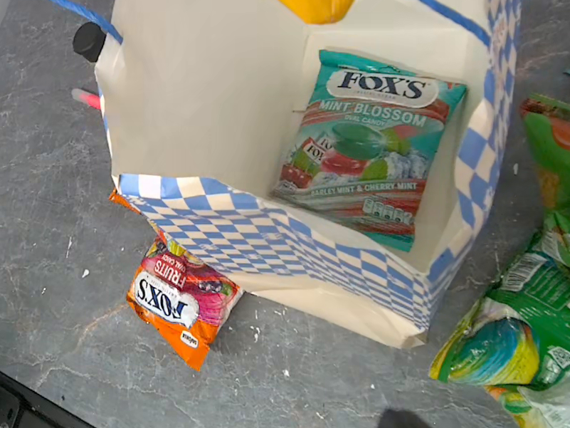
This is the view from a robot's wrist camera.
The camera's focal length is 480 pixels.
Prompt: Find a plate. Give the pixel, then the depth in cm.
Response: not in view

Prompt: Find any bag. Give the pixel, then the depth in cm.
Response: x=221, y=220, 26.0 centimetres

